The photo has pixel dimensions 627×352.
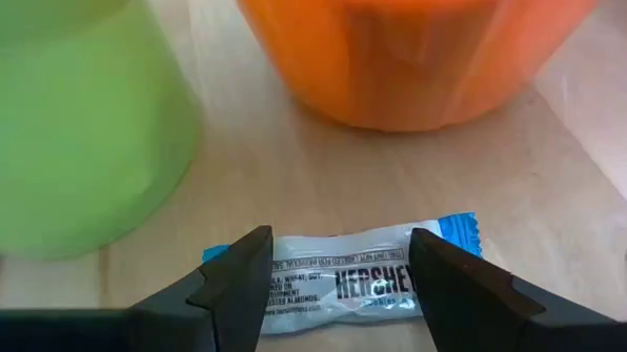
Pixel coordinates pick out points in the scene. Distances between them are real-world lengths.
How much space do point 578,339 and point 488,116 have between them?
11.1 cm

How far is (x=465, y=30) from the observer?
3.10 inches

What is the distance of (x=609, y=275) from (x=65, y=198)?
0.171 meters

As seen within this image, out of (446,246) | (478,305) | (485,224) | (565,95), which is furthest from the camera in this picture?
(565,95)

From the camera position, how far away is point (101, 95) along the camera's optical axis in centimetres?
9.1

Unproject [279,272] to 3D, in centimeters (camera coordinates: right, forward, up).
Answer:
(-1.2, 11.6, -3.3)

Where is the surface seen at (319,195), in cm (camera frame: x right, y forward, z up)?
(0.2, 13.4, -0.8)

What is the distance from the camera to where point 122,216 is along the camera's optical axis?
12.7 cm

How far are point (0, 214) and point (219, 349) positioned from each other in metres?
0.080

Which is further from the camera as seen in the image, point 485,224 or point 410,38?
point 485,224

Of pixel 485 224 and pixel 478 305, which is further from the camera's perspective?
pixel 485 224

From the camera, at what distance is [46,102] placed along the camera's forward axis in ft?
0.257

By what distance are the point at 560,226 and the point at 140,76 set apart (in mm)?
146

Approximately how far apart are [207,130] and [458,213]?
11.3cm

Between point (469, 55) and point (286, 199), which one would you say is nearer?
point (469, 55)

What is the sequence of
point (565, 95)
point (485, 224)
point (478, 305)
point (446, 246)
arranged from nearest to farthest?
point (478, 305) → point (446, 246) → point (485, 224) → point (565, 95)

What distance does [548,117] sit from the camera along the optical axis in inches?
5.37

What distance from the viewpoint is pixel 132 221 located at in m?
0.133

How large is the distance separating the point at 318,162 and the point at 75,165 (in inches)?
3.29

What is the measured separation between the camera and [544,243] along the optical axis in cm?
11.4

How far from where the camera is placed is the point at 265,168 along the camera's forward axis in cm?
14.4

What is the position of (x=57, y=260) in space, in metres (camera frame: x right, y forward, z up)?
(-0.099, 0.129, -0.033)

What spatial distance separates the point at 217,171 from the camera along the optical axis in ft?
0.482
